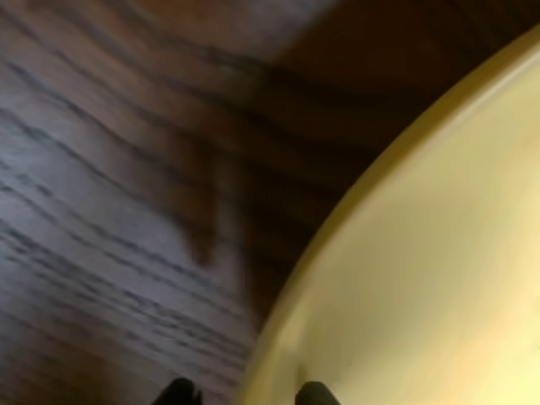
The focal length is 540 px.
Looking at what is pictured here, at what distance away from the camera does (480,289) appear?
99mm

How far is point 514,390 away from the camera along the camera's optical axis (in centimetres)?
10.9

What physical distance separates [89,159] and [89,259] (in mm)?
21

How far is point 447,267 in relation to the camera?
0.096m

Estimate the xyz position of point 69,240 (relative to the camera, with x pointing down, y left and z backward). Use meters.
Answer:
(0.008, 0.040, -0.105)

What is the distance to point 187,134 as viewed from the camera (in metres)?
0.098

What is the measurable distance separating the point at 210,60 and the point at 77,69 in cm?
2.3

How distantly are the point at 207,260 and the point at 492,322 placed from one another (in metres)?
0.056

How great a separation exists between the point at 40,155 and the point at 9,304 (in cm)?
3.5

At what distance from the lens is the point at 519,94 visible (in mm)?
86

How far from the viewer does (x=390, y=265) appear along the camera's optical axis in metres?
0.093

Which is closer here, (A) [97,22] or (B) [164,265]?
(A) [97,22]

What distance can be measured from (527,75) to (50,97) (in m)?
0.078

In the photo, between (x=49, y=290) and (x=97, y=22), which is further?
(x=49, y=290)

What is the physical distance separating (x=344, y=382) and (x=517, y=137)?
2.04 inches

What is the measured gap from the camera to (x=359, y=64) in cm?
9.6

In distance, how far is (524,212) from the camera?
9.4 centimetres

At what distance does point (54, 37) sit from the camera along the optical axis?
88 mm

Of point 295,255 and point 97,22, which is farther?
point 295,255

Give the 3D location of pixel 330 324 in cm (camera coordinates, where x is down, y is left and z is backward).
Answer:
(2.1, -1.0, -9.4)

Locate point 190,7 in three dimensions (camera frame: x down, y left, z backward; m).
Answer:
(-0.032, 0.013, -0.089)
